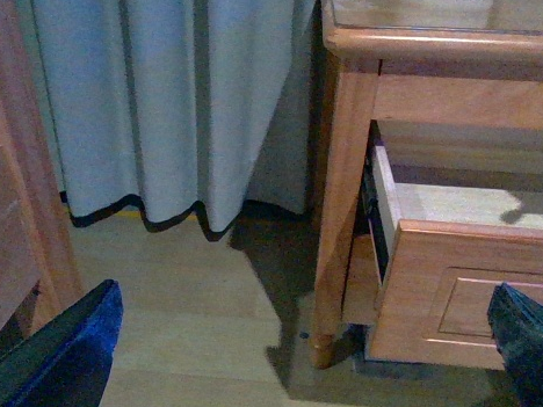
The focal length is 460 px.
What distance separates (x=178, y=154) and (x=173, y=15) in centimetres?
25.3

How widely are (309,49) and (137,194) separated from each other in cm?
48.5

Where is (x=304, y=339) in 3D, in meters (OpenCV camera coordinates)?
(0.053, 0.219, 0.748)

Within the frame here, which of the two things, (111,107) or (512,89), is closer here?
(512,89)

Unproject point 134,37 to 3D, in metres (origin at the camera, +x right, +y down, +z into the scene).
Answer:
(-0.225, -0.272, 0.752)

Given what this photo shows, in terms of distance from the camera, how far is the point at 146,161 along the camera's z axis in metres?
0.875

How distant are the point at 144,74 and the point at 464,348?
2.123ft

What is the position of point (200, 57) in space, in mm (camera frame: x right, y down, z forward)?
(-124, -254, 801)

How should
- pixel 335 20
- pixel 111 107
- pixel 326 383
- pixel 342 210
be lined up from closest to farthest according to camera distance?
pixel 335 20
pixel 342 210
pixel 326 383
pixel 111 107

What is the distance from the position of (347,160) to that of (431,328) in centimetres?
20.3

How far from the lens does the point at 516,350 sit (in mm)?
91

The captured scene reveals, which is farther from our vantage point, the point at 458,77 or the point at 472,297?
the point at 458,77

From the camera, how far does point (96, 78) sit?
0.819 metres

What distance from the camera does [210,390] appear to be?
66.8 centimetres

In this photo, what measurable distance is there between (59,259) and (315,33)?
1.772 feet

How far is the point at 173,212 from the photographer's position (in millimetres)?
946

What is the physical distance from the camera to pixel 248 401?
2.143 feet

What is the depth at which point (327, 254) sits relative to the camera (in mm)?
569

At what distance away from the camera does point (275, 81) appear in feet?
2.745

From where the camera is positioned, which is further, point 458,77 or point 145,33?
point 145,33

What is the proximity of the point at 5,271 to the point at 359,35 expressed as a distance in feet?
1.350

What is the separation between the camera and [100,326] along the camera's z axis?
3.44 inches

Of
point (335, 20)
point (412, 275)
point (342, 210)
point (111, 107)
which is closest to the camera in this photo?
point (412, 275)
